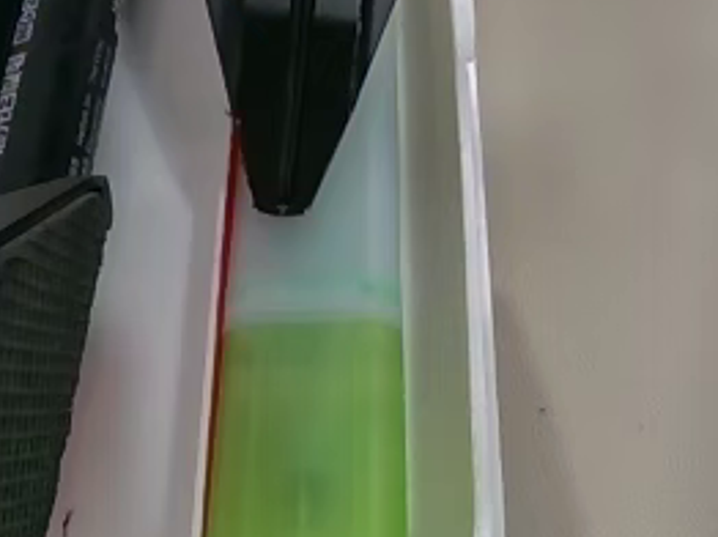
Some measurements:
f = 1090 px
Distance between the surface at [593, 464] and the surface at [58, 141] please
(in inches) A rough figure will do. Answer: 3 inches
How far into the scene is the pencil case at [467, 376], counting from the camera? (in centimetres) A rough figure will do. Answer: 14 centimetres
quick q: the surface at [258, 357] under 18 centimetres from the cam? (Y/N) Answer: Y
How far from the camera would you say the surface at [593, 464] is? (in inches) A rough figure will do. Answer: 5 inches
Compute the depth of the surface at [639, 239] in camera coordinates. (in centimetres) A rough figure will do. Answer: 15 centimetres
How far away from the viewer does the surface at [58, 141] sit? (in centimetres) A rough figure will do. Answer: 15 centimetres
